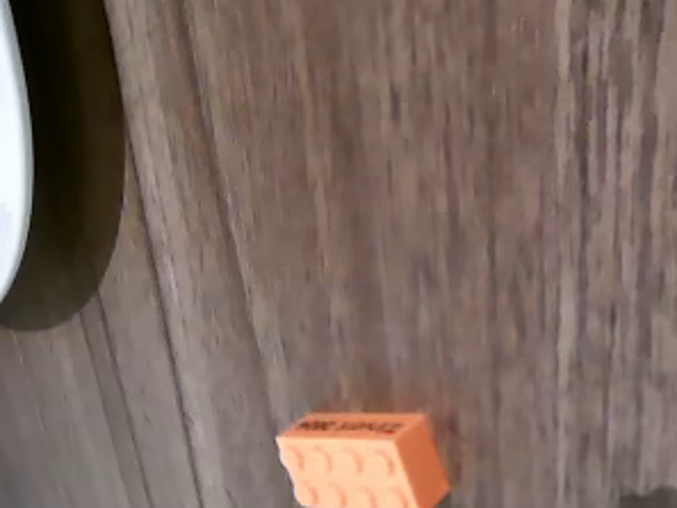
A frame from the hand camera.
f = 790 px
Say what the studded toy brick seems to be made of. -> Plastic
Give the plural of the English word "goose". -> Geese
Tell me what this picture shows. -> An orange toy brick with studs and dark lettering on its side lies on a brown wood-grain surface, with part of a white rounded object and its shadow at the left edge.
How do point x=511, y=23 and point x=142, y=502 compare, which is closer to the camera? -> Point x=511, y=23
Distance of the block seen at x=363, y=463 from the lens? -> 15.4 cm
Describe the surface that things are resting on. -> A brown wood-grain surface
